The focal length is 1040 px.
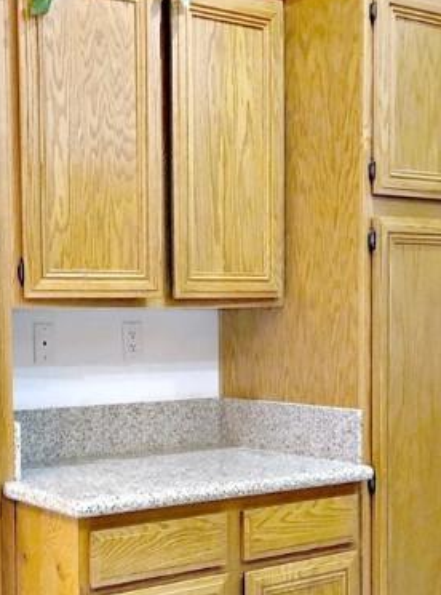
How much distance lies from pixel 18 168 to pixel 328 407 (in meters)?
1.10

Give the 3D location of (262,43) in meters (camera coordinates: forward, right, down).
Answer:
(3.05, 0.12, -0.71)

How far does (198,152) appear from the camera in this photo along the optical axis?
9.46ft

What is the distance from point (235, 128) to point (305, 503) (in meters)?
1.05

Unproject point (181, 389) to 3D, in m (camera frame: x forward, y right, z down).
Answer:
(3.28, -0.12, 0.29)

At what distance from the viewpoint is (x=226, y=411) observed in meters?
3.31

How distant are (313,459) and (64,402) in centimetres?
74

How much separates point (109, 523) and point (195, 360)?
1.03 metres

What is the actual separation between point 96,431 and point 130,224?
661 millimetres

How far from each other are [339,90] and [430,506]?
1.21 m

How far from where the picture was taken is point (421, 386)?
9.93 ft

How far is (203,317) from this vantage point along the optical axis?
335cm

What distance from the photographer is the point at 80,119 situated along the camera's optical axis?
2.66 metres

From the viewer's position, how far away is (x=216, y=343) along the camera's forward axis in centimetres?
338

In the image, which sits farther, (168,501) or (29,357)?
(29,357)

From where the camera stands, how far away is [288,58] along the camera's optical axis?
3118mm

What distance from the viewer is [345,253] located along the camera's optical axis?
2936 mm

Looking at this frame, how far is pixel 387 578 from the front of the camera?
292 cm

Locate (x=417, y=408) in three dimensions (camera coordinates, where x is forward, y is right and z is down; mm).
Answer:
(3021, 561, 319)
